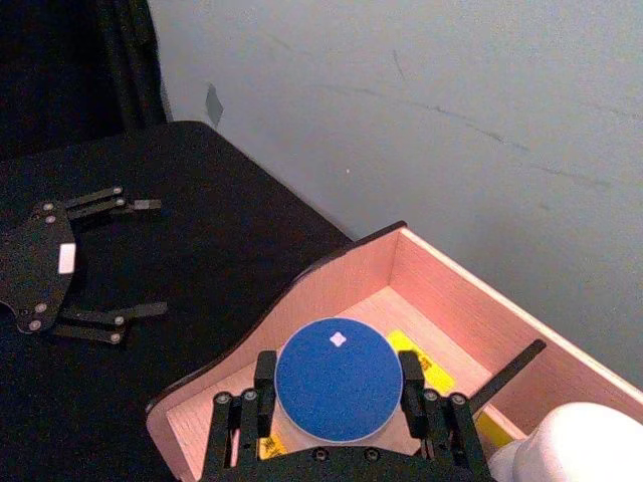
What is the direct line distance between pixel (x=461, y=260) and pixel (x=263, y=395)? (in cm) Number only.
26.5

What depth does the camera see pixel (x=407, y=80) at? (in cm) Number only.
32.7

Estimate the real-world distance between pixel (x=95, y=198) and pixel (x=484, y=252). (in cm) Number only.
30.0

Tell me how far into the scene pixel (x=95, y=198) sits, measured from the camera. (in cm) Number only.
26.3

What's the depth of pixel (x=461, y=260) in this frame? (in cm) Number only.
35.8

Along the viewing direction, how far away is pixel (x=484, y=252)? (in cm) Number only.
33.4

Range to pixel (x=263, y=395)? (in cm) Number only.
14.3

